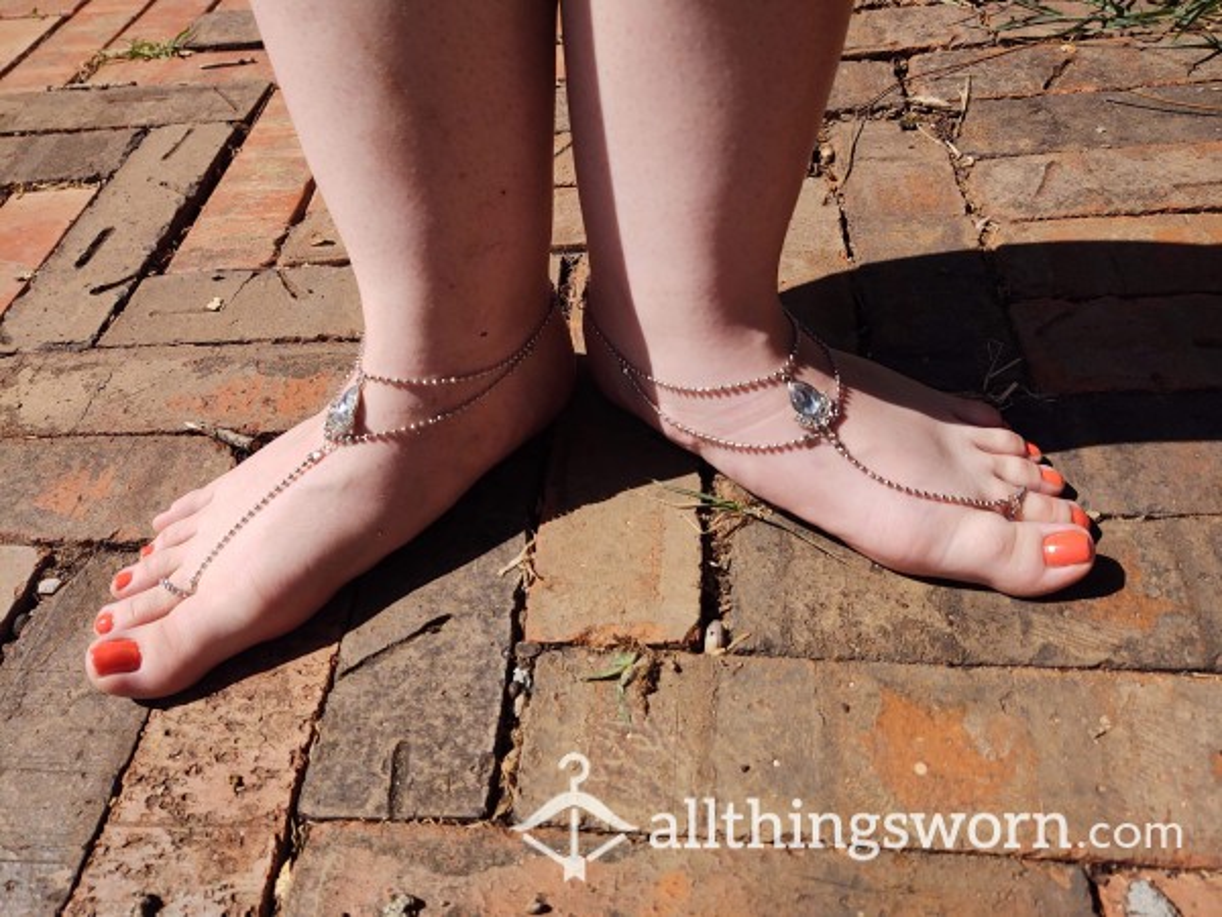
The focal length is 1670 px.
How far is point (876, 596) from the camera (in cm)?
60.6
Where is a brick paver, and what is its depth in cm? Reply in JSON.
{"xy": [251, 200], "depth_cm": 85.9}
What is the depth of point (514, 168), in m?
0.576
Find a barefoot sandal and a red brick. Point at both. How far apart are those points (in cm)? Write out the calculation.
Barefoot sandal: pixel (807, 416), depth ≈ 62.0 cm
Red brick: pixel (426, 667), depth ≈ 59.6 cm
Gap in the image plane ≈ 16.5 cm
Depth gap = 62.0 − 59.6 = 2.4 cm
Total distance = √(gap in the image plane² + depth gap²) = √(16.5² + 2.4²) = 16.7 cm
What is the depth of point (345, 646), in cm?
60.8
